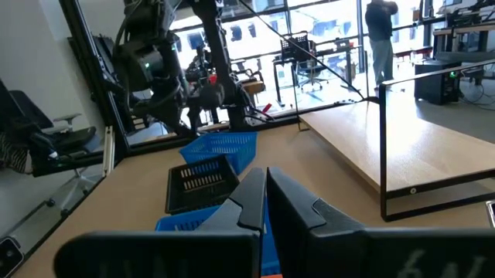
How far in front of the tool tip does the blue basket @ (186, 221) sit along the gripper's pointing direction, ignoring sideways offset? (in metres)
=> 0.169 m ahead.
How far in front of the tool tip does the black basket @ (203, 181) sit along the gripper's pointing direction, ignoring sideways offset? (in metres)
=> 0.347 m ahead.
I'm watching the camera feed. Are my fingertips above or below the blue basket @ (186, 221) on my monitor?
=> The fingertips appear above the blue basket @ (186, 221) in the image.
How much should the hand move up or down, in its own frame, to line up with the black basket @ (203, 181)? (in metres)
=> Move the gripper 0.199 m down.
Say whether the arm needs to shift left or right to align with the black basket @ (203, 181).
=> That's left.
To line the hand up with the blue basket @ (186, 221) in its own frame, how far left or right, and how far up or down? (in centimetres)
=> Move the gripper 9.1 cm left and 15.5 cm down.
